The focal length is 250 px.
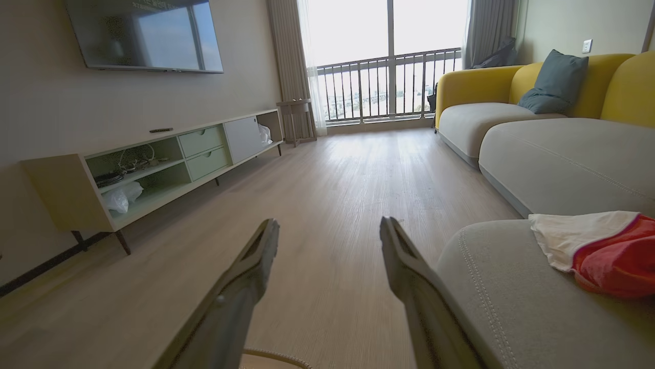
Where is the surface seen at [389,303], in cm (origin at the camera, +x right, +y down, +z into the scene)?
(18.5, 35.2, 75.5)

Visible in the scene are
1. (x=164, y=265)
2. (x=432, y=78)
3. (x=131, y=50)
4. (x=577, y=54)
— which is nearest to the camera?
(x=164, y=265)

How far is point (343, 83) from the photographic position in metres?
3.57

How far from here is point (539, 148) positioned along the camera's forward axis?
36.78 inches

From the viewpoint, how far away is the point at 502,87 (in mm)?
2210

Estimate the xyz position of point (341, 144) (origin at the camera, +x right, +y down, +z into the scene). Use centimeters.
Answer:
(15.8, -44.9, 286.5)

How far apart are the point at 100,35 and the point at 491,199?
2.18 meters

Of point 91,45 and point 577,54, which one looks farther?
point 577,54

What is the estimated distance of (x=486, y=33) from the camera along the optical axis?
9.314ft

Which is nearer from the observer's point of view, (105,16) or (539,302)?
(539,302)

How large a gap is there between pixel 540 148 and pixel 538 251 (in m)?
0.77

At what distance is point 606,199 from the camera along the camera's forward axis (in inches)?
23.99

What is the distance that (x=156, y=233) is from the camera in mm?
1359

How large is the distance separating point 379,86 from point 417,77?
501mm

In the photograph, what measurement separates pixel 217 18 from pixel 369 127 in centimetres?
210.8

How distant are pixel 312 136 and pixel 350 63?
1.14 meters

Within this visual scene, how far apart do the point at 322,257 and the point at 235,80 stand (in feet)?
7.04

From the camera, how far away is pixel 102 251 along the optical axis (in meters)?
1.24

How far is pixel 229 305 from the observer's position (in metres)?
0.07

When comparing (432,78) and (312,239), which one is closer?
(312,239)

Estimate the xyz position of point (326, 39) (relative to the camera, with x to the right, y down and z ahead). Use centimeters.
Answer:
(-0.5, -196.0, 341.2)

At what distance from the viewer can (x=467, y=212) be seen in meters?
1.19

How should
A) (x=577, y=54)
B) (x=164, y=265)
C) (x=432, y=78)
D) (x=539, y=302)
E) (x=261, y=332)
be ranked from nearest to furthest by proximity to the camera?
1. (x=539, y=302)
2. (x=261, y=332)
3. (x=164, y=265)
4. (x=577, y=54)
5. (x=432, y=78)
